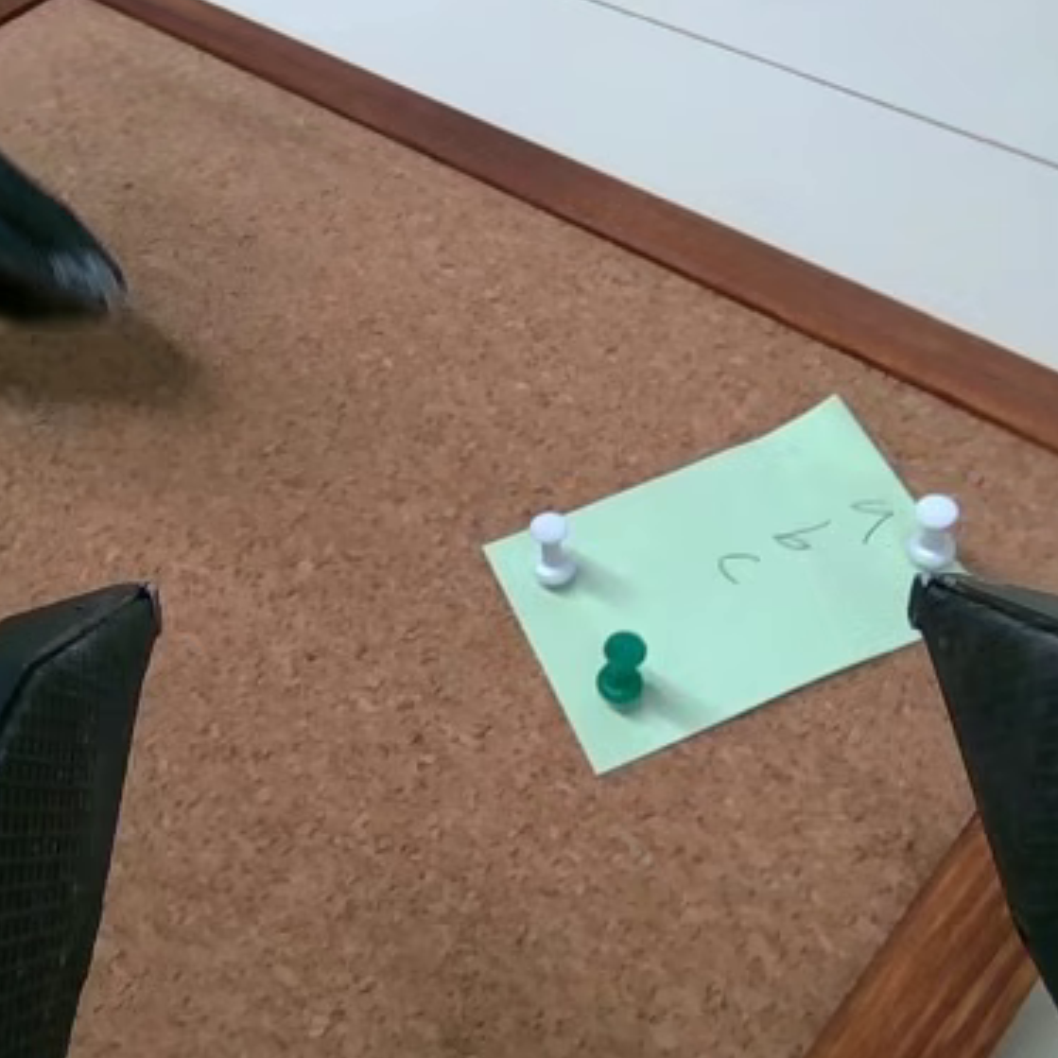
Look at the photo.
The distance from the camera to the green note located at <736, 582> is 20.1 centimeters.
